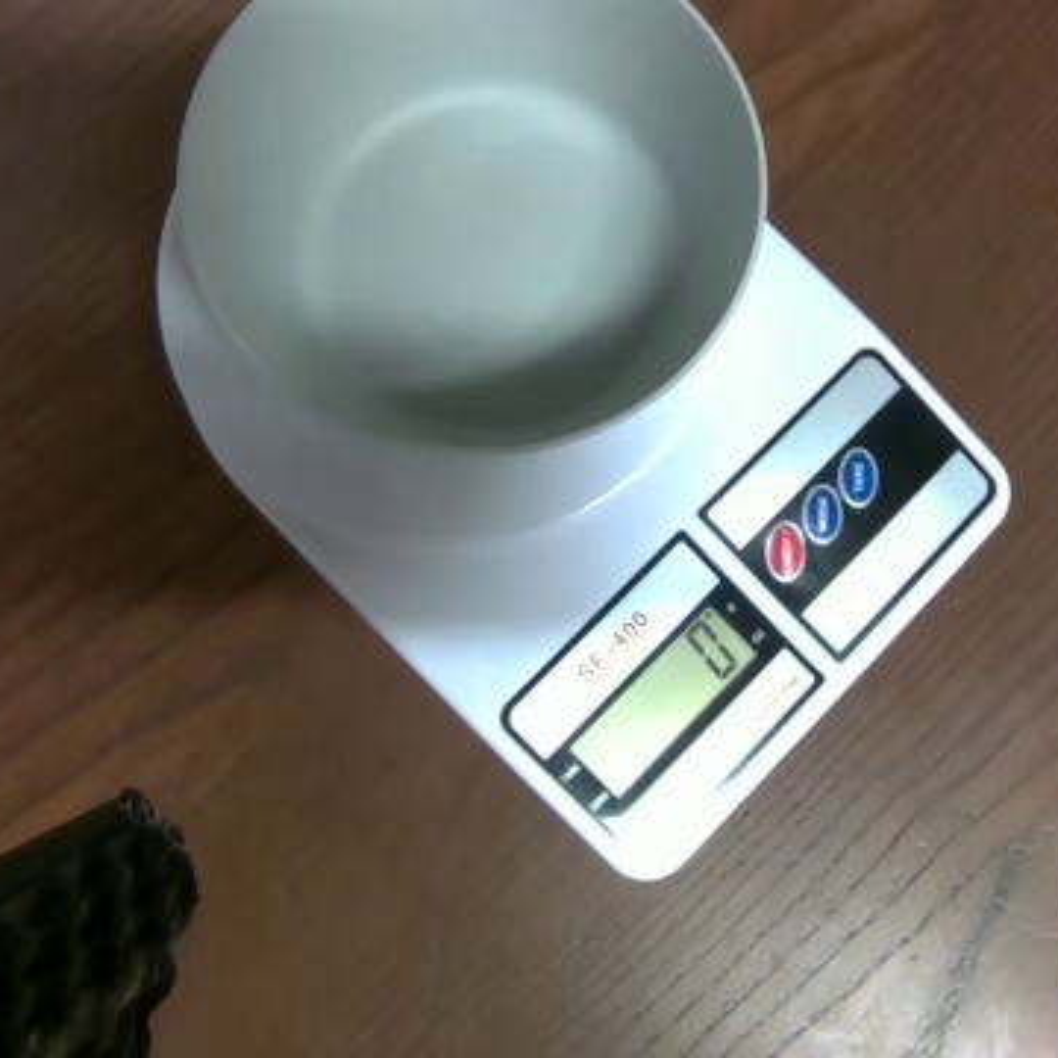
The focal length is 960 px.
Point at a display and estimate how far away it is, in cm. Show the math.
Position in the image: (706, 656)
Opposite edges: (593, 771), (732, 632)
Size in the image = √((732 − 593)² + (771 − 632)²) = 197 px
Physical size ≈ 5.0 cm
Depth = focal length × physical size / size in the image = 960 × 5.0 / 197 = 24.4 cm
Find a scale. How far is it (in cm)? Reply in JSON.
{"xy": [668, 574], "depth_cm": 24.9}
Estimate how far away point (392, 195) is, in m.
0.237
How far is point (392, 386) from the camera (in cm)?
22.8
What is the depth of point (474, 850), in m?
0.254
